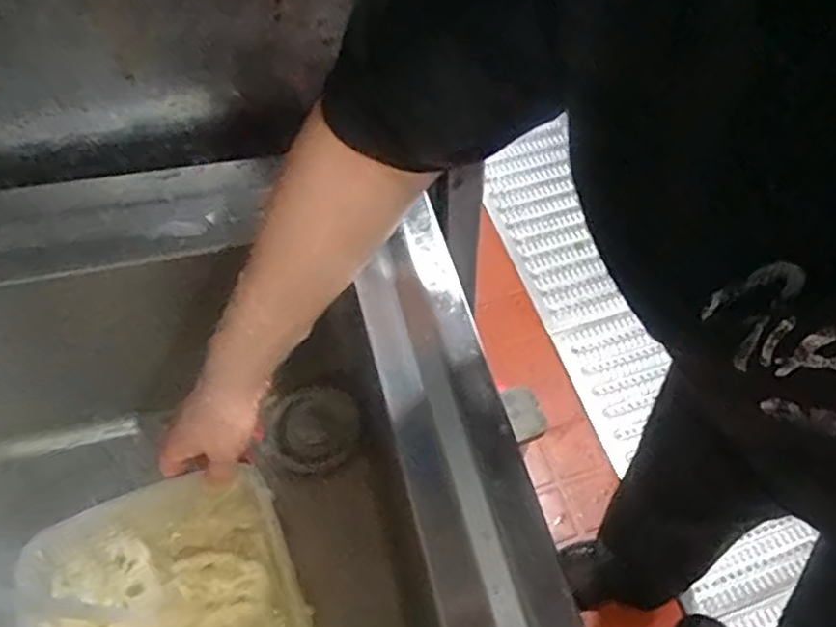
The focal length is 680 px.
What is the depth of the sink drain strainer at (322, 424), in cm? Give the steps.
Edges: (271, 431), (362, 431)
Actual size ≈ 8.4 cm
Apparent size = 362 - 271 = 91 px
Depth = focal length × actual size / apparent size = 680 × 8.4 / 91 = 62.8 cm
